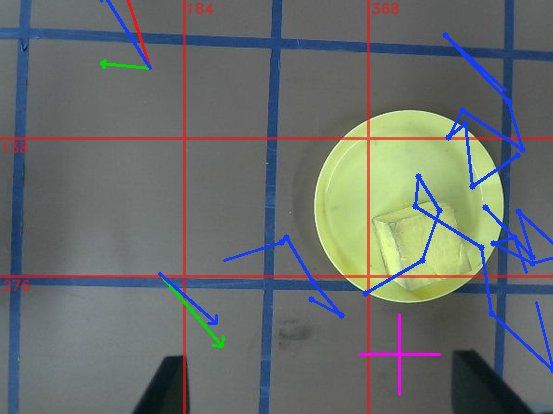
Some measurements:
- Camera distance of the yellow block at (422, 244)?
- 36.8 centimeters
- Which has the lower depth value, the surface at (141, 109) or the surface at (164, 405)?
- the surface at (164, 405)
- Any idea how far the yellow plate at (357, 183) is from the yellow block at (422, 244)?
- 9.0 centimeters
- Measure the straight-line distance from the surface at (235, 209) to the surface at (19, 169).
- 21.0 centimeters
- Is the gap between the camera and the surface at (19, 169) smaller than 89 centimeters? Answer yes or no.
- yes
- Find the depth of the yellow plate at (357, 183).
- 42.4 centimeters
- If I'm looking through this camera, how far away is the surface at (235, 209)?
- 42.4 centimeters
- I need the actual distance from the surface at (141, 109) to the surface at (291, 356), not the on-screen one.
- 28.4 centimeters
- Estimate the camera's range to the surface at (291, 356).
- 43.0 centimeters
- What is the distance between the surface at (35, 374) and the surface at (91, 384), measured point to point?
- 5.4 centimeters
